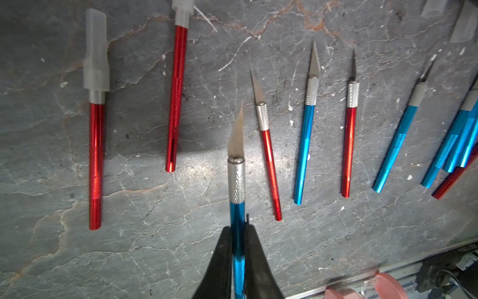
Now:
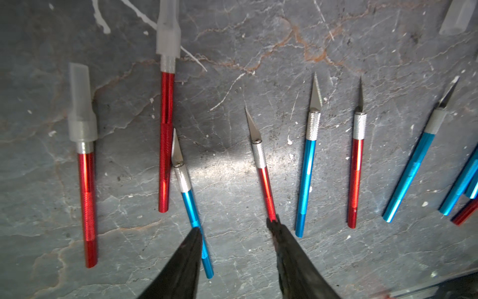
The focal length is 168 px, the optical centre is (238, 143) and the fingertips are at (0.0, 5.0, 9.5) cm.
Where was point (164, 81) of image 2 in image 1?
[178, 35]
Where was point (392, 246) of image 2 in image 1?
[381, 219]
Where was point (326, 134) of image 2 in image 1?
[323, 102]
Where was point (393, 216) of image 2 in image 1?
[382, 188]
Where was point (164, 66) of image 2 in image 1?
[179, 20]
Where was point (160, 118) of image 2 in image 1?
[172, 73]
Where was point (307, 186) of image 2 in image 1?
[306, 153]
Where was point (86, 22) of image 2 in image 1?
out of view
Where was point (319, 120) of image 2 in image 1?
[317, 86]
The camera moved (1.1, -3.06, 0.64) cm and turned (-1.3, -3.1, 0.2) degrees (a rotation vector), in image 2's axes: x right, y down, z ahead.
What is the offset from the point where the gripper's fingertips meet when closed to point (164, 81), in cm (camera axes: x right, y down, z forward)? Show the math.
In image 1: (178, 35)
Lens distortion: small
Without the rotation = (178, 35) rotated by (1.3, 3.1, -0.2) degrees = (187, 32)
Shift in y = 32 − 81 = -49 px
Pixels from centre = 32 − 143 = -111 px
Depth = (focal length × move down − pixels from centre × move ahead) / shift = (168 × (-3.06) − (-111) × 0.64) / (-49) = (-514.08 − (-71.04)) / (-49) = -443.04 / (-49) = 9.0 cm
Right of the camera ≈ -4.0 cm
Down from the camera ≈ -3.1 cm
From the fingertips = (right, down, depth) − fingertips = (-4.0, -3.1, 9.0) − (0.0, 5.0, 9.5) = (-4.0, -8.1, -0.5) cm
Between the fingers? no
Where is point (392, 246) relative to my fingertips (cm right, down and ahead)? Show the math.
In image 1: (381, 219)
Lens distortion: small
Without the rotation = (381, 219) rotated by (1.3, 3.1, -0.2) degrees = (396, 218)
Shift in y = 218 − 246 = -28 px
Pixels from centre = 218 − 143 = 75 px
Depth = (focal length × move down − pixels from centre × move ahead) / shift = (168 × (-3.06) − 75 × 0.64) / (-28) = (-514.08 − 48) / (-28) = -562.08 / (-28) = 20.1 cm
Right of the camera ≈ 18.5 cm
Down from the camera ≈ 11.7 cm
From the fingertips = (right, down, depth) − fingertips = (18.5, 11.7, 20.1) − (0.0, 5.0, 9.5) = (18.5, 6.7, 10.6) cm
Between the fingers? no
